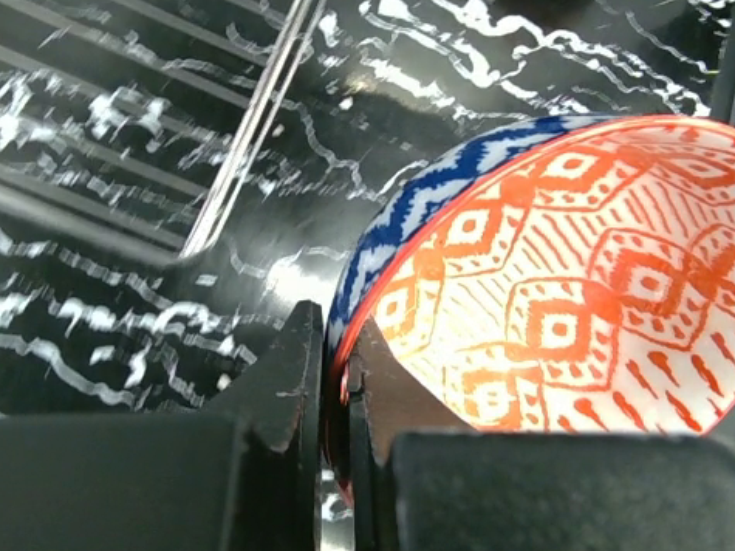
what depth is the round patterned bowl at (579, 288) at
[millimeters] The round patterned bowl at (579, 288) sits about 175 millimeters away.
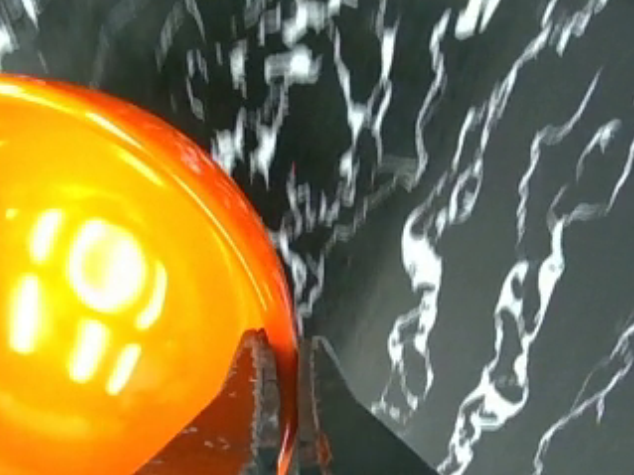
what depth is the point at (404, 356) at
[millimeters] The point at (404, 356) sits about 362 millimeters away.
